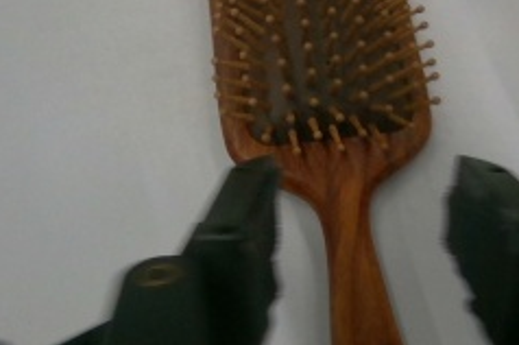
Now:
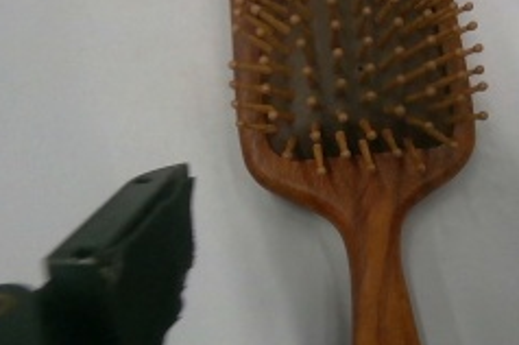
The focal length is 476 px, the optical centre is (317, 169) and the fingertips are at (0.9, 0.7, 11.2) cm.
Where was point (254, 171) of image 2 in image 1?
[235, 157]
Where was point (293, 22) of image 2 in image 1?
[268, 22]
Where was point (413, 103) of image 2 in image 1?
[375, 92]
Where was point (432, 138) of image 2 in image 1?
[394, 122]
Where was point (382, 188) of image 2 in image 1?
[351, 168]
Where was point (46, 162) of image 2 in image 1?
[42, 158]
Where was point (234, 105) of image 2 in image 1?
[216, 97]
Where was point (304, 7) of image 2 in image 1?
[277, 10]
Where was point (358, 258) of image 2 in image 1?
[333, 230]
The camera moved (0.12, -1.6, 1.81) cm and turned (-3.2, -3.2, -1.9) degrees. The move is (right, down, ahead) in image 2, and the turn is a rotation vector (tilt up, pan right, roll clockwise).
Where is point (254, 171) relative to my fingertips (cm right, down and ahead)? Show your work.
Same point in image 1: (235, 157)
Lens distortion: small
Corrected for the turn = (235, 157) rotated by (3.2, 3.2, 1.9) degrees = (263, 128)
Parallax in y = 128 - 171 = -43 px
Pixels from centre = 128 - 169 = -41 px
Depth = (focal length × move down - pixels from centre × move ahead) / parallax = (476 × (-1.6) - (-41) × 1.81) / (-43) = (-761.6 - (-74.21)) / (-43) = -687.39 / (-43) = 16.0 cm
Right of the camera = (x - centre x) × depth / focal length = (254 - 317) × 16.0 / 476 = -2.1 cm
Down from the camera = (y - centre y) × depth / focal length = (171 - 169) × 16.0 / 476 = 0.1 cm
From the fingertips = (right, down, depth) - fingertips = (-2.1, 0.1, 16.0) - (0.9, 0.7, 11.2) = (-3.0, -0.6, 4.8) cm
Between the fingers? no
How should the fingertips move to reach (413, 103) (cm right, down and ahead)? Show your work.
Same point in image 1: (375, 92)
Lens distortion: small
Corrected for the turn = (375, 92) rotated by (3.2, 3.2, 1.9) degrees = (406, 66)
Parallax in y = 66 - 103 = -37 px
Pixels from centre = 66 - 169 = -103 px
Depth = (focal length × move down - pixels from centre × move ahead) / parallax = (476 × (-1.6) - (-103) × 1.81) / (-37) = (-761.6 - (-186.43)) / (-37) = -575.17 / (-37) = 15.5 cm
Right of the camera = (x - centre x) × depth / focal length = (413 - 317) × 15.5 / 476 = 3.1 cm
Down from the camera = (y - centre y) × depth / focal length = (103 - 169) × 15.5 / 476 = -2.1 cm
From the fingertips = (right, down, depth) - fingertips = (3.1, -2.1, 15.5) - (0.9, 0.7, 11.2) = (2.2, -2.8, 4.3) cm
Between the fingers? no
